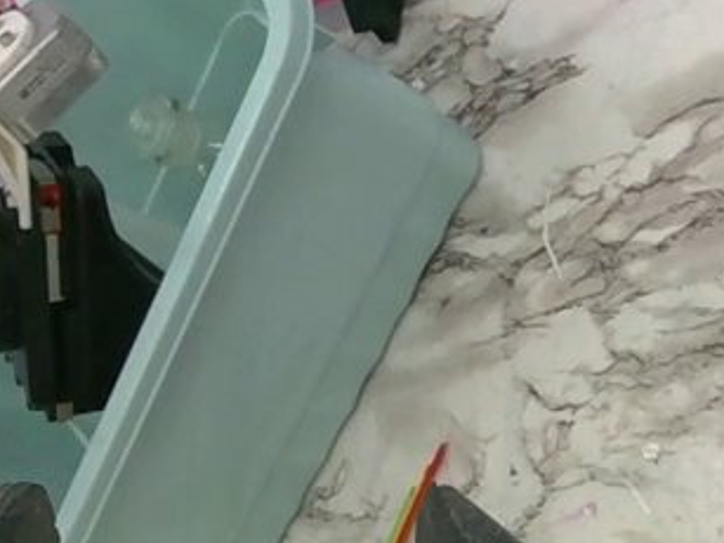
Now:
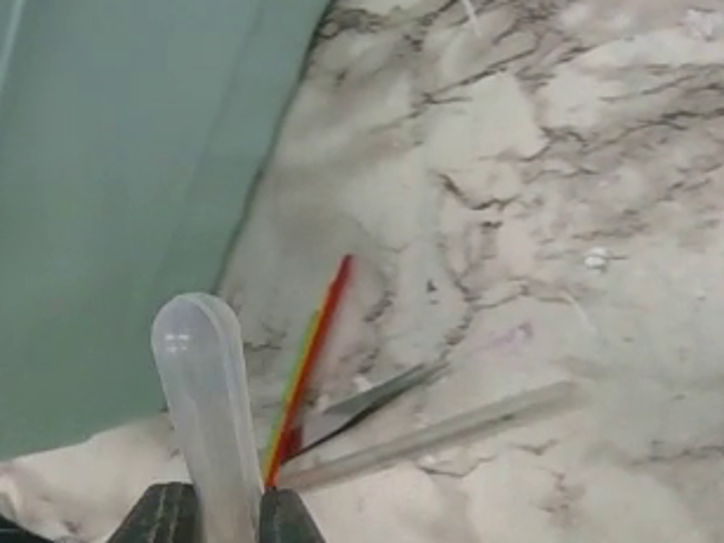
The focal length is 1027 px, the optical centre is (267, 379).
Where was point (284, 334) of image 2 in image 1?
[382, 507]
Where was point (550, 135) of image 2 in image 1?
[615, 357]
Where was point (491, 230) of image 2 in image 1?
[566, 427]
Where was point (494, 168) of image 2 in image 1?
[569, 379]
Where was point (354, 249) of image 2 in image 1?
[449, 438]
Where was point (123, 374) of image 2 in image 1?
[242, 530]
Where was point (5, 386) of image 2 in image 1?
[156, 525]
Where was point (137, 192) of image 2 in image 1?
[280, 378]
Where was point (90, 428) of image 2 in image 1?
out of view
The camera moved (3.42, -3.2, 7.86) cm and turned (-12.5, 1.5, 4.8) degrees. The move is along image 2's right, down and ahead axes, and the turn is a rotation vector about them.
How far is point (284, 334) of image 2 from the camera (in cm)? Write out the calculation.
Match in image 1: (382, 507)
Lens distortion: small
Corrected for the turn = (382, 507) rotated by (12.5, -1.5, -4.8) degrees = (355, 273)
Disparity in x = 355 - 284 = 71 px
Pixels from centre = 355 - 267 = 88 px
Depth = (focal length * move right - pixels from centre * move ahead) / disparity = (1027 * 3.42 - 88 * 7.86) / 71 = (3512.34 - 691.68) / 71 = 2820.66 / 71 = 39.7 cm
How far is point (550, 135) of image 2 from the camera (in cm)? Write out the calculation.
Match in image 1: (615, 357)
Lens distortion: small
Corrected for the turn = (615, 357) rotated by (12.5, -1.5, -4.8) degrees = (583, 100)
Disparity in y = 100 - 135 = -35 px
Pixels from centre = 100 - 379 = -279 px
Depth = (focal length * move down - pixels from centre * move ahead) / disparity = (1027 * (-3.2) - (-279) * 7.86) / (-35) = (-3286.4 - (-2192.94)) / (-35) = -1093.46 / (-35) = 31.2 cm
